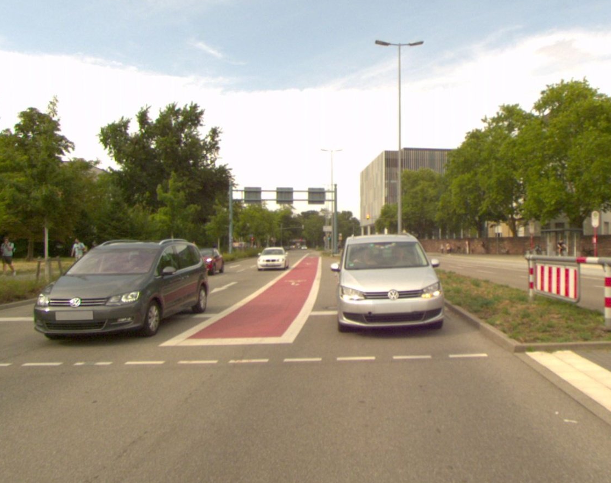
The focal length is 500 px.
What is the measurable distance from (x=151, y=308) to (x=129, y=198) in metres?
54.1

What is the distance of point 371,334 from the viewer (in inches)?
299

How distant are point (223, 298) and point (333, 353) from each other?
8767mm

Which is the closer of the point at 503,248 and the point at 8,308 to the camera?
the point at 8,308

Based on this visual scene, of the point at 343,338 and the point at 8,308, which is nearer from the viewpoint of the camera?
the point at 343,338

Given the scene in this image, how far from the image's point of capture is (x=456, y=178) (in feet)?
191

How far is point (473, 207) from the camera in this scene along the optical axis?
60.4 m

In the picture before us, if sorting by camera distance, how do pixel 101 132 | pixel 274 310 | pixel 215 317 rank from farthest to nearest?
pixel 101 132 → pixel 274 310 → pixel 215 317

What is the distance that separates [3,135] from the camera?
38.2 metres

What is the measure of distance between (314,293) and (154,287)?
7749 mm

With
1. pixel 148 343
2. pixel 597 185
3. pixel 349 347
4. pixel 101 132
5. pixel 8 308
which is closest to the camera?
pixel 349 347

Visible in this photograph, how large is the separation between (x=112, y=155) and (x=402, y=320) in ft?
187

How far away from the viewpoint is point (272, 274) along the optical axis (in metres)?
27.5

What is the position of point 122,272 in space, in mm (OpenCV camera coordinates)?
(-3676, 646, 10773)

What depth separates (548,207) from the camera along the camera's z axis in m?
44.7

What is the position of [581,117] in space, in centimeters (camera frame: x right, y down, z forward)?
(2967, -1316, 5029)

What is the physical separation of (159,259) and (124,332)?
1944 millimetres

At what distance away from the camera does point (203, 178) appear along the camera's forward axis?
61.8 meters

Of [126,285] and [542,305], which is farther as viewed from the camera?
[542,305]

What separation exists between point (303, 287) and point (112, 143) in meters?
46.1

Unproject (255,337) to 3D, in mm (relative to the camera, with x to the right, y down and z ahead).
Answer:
(-809, 1722, 9044)

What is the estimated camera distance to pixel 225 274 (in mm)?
28857

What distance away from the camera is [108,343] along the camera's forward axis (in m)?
8.32
